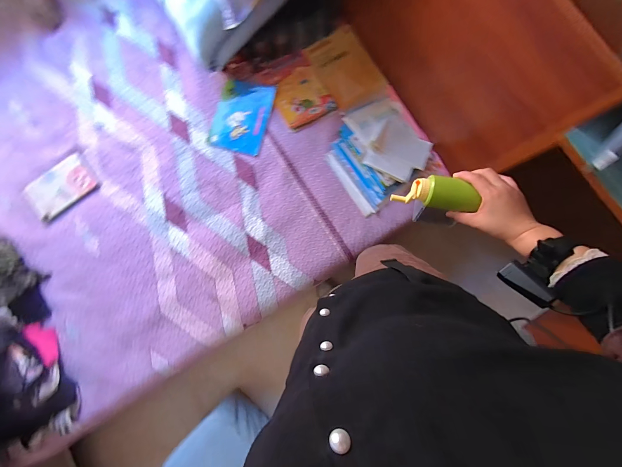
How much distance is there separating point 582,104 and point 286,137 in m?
0.828

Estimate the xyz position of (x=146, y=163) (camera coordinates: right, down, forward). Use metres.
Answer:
(-0.642, -0.273, 1.049)

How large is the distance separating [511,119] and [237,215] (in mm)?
910

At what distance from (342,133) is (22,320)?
4.377 ft

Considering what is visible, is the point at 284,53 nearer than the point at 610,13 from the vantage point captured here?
No

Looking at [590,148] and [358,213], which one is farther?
[358,213]

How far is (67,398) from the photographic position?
0.955 metres

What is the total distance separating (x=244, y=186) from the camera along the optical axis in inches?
41.02

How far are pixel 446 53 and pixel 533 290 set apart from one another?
0.762m

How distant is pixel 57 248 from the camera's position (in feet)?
3.311

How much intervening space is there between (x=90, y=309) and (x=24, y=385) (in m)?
0.266

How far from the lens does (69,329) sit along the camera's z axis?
0.995m

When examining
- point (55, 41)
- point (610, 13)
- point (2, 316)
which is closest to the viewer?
point (610, 13)

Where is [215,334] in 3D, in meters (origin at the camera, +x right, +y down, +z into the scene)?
(-0.357, 0.380, 1.009)

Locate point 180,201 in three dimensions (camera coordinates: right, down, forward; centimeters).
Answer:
(-50.3, -12.4, 103.3)

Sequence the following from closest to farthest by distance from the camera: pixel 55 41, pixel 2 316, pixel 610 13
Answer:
pixel 610 13 < pixel 2 316 < pixel 55 41

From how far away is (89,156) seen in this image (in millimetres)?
1045

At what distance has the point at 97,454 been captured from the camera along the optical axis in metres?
1.210

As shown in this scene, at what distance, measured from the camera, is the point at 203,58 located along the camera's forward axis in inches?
38.64

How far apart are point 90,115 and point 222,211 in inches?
25.80

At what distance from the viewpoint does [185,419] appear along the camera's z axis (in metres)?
1.462

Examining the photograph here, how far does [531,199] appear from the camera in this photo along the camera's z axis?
0.772 metres

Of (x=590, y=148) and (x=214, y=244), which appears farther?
(x=214, y=244)
